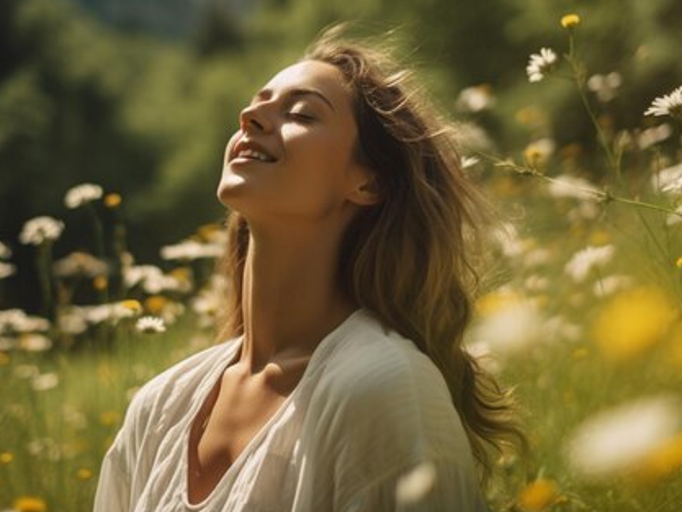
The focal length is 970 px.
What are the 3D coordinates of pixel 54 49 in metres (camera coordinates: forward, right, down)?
(29.32, -8.69, -6.26)

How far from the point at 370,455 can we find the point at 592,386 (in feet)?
4.57

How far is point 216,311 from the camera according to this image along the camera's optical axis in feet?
11.3

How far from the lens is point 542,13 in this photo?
9233mm

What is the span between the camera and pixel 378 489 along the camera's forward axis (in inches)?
68.7

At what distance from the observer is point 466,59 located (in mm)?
11959

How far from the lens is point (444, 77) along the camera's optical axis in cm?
1209

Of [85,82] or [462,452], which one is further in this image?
[85,82]

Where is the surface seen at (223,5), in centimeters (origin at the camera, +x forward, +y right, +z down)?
(3527, -429, -911)

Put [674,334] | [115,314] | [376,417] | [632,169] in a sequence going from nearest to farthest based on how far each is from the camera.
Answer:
[376,417] → [674,334] → [115,314] → [632,169]

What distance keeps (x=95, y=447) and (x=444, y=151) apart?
1765 millimetres

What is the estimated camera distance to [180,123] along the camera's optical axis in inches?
1119

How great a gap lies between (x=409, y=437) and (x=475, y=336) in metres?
1.82

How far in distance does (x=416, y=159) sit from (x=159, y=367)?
1768mm

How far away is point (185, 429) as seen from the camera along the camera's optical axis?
2200mm

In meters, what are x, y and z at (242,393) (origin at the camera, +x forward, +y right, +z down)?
(2.19, -0.22, 0.31)

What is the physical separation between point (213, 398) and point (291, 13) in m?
16.2

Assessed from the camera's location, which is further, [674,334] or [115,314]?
[115,314]

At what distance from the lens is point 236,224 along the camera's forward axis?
264 cm

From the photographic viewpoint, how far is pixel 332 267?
2272mm

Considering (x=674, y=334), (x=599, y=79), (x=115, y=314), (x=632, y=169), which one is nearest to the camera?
(x=674, y=334)

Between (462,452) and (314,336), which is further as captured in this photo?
(314,336)

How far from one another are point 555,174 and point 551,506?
3561mm
